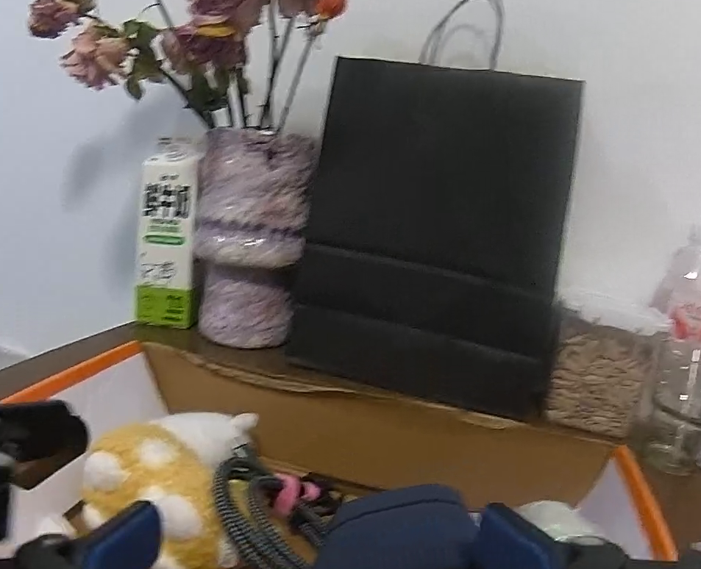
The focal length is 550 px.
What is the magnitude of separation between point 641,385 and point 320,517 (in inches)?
14.11

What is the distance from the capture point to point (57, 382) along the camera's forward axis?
27.9cm

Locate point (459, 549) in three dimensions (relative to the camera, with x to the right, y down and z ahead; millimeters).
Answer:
(38, 89, 168)

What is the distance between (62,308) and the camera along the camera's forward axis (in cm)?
83.9

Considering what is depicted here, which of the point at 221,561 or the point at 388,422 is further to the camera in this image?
the point at 388,422

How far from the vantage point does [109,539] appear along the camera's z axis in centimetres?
9.3

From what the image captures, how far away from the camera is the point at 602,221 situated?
1.846ft

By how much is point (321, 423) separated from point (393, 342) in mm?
210

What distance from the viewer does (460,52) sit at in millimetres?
587

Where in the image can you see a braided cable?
(248, 518)

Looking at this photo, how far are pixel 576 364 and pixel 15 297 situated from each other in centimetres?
92.4

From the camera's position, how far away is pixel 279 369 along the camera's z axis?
0.557 metres

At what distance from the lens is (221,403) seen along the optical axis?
355 mm

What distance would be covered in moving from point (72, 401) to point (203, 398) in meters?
0.096

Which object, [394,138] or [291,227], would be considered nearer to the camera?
[394,138]

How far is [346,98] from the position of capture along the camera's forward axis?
1.752 feet

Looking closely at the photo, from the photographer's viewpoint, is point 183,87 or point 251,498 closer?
point 251,498

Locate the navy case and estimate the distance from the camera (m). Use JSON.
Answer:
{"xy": [395, 548], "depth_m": 0.179}

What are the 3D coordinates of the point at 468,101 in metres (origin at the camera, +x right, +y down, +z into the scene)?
(0.112, -0.177, 0.493)
